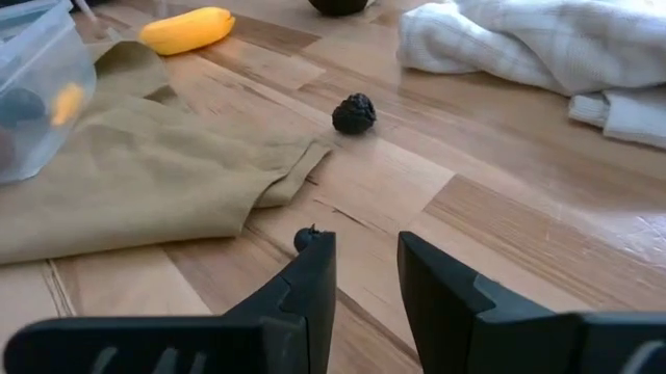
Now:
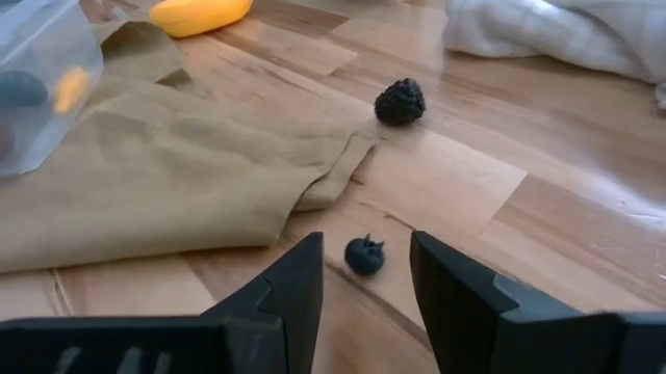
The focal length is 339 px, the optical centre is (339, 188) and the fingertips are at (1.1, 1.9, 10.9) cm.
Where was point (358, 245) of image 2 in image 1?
[305, 233]
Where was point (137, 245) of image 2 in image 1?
[123, 238]
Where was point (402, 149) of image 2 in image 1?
[354, 154]
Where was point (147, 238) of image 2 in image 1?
[131, 232]
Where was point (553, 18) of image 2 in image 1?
[486, 40]
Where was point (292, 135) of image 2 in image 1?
[261, 143]
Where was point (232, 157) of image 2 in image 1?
[207, 163]
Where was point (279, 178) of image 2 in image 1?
[245, 180]
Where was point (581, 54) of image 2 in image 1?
[510, 71]
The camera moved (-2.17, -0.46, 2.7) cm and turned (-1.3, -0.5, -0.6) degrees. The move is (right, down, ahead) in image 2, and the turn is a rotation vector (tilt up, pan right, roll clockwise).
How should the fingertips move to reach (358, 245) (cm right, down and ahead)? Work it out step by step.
Same point in image 1: (305, 233)
Lens distortion: small
With the camera's turn undone = (305, 233) rotated by (1.3, 0.5, 0.6) degrees = (308, 225)
Shift in x = 308 − 358 = -50 px
Pixels from centre = 308 − 339 = -31 px
Depth = (focal length × move right − pixels from centre × move ahead) ÷ shift = (339 × (-2.17) − (-31) × 2.7) ÷ (-50) = (-735.63 − (-83.7)) ÷ (-50) = -651.93 ÷ (-50) = 13.0 cm
Right of the camera = (x − centre x) × depth ÷ focal length = (358 − 339) × 13.0 ÷ 339 = 0.7 cm
Down from the camera = (y − centre y) × depth ÷ focal length = (245 − 188) × 13.0 ÷ 339 = 2.2 cm
Offset = (right, down, depth) − fingertips = (0.7, 2.2, 13.0) − (1.1, 1.9, 10.9) = (-0.4, 0.3, 2.1) cm
Between the fingers? no
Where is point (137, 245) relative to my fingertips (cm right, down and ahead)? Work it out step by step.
Same point in image 1: (123, 238)
Lens distortion: small
With the camera's turn undone = (123, 238) rotated by (1.3, 0.5, 0.6) degrees = (127, 228)
Shift in y = 228 − 245 = -17 px
Pixels from centre = 228 − 188 = 40 px
Depth = (focal length × move down − pixels from centre × move ahead) ÷ shift = (339 × (-0.46) − 40 × 2.7) ÷ (-17) = (-155.94 − 108) ÷ (-17) = -263.94 ÷ (-17) = 15.5 cm
Right of the camera ≈ -9.4 cm
Down from the camera ≈ 2.7 cm
Offset = (right, down, depth) − fingertips = (-9.4, 2.7, 15.5) − (1.1, 1.9, 10.9) = (-10.5, 0.8, 4.6) cm
Between the fingers? no
